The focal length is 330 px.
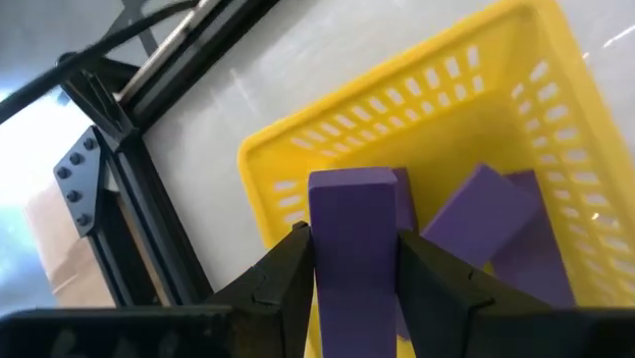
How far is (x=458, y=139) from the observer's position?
0.15m

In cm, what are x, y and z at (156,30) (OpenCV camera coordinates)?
(-11.1, -10.3, 22.8)

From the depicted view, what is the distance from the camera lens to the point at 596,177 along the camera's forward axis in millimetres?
100

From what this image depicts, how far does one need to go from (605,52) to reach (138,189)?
10.32 inches

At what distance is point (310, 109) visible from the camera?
0.391 ft

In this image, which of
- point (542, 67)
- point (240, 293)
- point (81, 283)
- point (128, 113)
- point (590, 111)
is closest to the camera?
point (240, 293)

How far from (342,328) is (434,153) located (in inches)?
3.52

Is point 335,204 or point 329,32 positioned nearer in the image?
point 335,204

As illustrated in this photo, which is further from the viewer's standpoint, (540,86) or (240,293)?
(540,86)

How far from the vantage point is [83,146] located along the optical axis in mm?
245

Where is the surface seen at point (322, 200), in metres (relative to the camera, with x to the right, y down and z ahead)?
(0.001, 0.006, 0.092)

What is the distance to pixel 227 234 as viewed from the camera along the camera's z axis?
0.22 m

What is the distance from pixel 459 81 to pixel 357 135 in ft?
0.15

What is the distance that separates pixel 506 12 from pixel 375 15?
81mm

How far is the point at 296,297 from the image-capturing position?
6.9 cm

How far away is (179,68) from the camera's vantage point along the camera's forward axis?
0.20 meters

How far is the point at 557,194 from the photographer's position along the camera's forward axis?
5.00 inches

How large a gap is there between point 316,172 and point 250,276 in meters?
0.04

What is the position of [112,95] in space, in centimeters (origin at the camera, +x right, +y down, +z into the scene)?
(-13.9, -5.7, 22.5)

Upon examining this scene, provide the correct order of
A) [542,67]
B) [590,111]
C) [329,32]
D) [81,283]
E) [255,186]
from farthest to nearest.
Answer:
[81,283], [329,32], [255,186], [542,67], [590,111]

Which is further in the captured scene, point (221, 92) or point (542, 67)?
point (221, 92)

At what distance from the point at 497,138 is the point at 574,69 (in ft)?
0.18

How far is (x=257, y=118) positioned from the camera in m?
0.20
